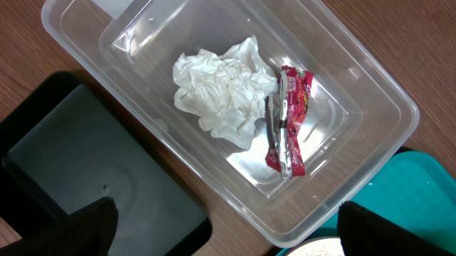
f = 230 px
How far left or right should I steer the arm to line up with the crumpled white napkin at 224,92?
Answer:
Left by 0.2 inches
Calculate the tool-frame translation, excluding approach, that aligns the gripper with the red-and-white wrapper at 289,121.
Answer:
Right by 2.9 inches / down by 1.7 inches
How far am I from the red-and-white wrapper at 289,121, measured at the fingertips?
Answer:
7.9 inches
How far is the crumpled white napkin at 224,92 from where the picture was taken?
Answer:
10.4 inches
